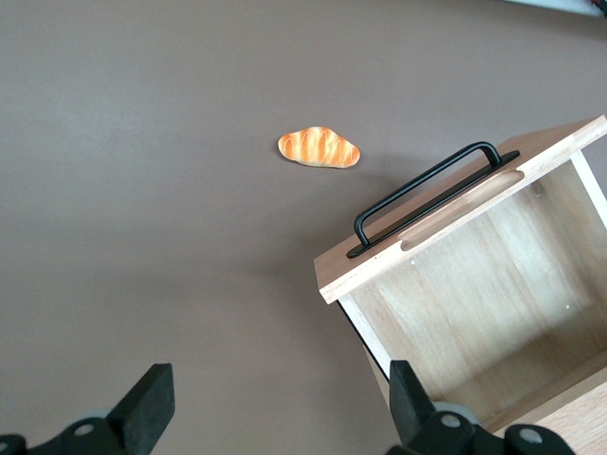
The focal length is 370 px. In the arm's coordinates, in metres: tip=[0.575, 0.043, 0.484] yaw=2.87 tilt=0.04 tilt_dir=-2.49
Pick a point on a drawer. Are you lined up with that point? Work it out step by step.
Drawer: at (485, 303)
Going straight down, the gripper lands at: (290, 227)
Error right in the image ≈ 0.239 m
Error up in the image ≈ -0.077 m
Image right, in the arm's axes = (cos(yaw), sin(yaw)) = (cos(2.87), sin(2.87)) = (-0.963, 0.268)
Image up, in the arm's axes = (-sin(yaw), cos(yaw)) = (-0.268, -0.963)
Move = error right × image right + error up × image up = 0.239 × (-0.963, 0.268) + (-0.077) × (-0.268, -0.963) = (-0.210, 0.138) m
New position = tip + move = (0.575, 0.043) + (-0.210, 0.138) = (0.365, 0.181) m
Distance to move = √((-0.210)² + 0.138²) = 0.251 m
Lined up (within 0.02 m)? 0.251 ≥ 0.02, so no
